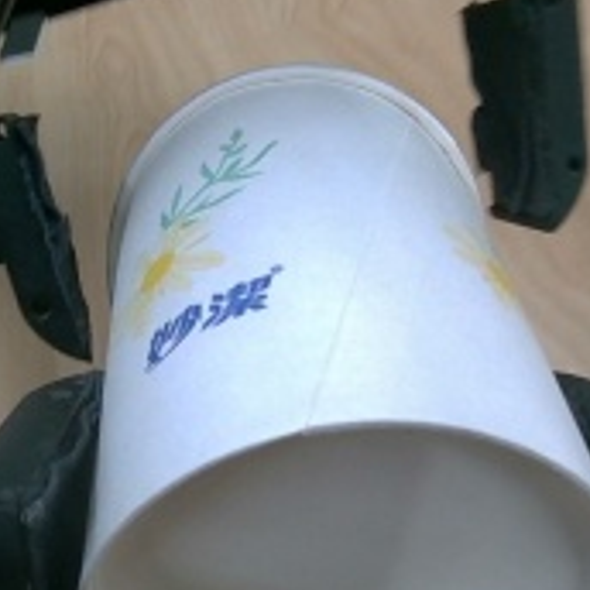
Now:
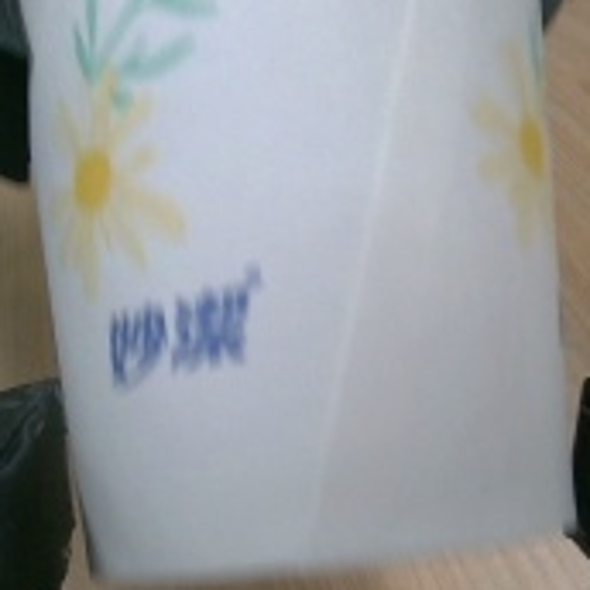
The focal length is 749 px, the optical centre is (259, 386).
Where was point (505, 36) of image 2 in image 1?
moved
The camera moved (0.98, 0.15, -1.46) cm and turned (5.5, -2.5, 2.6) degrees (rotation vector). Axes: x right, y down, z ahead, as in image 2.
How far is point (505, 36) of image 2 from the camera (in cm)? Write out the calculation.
Same point in image 1: it moved, so can't triangulate
Estimated depth ≈ 7.4 cm
